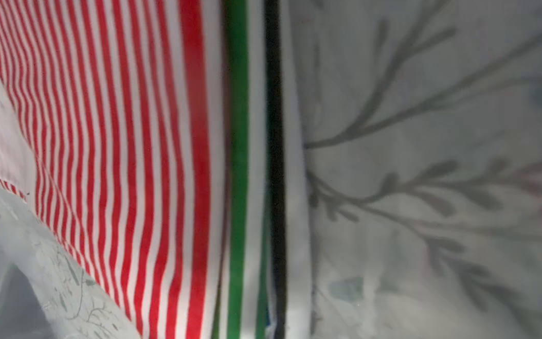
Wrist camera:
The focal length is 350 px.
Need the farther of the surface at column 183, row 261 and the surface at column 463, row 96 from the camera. surface at column 183, row 261
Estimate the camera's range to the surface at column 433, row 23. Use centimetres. 7.3
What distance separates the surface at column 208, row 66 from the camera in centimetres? 7.9
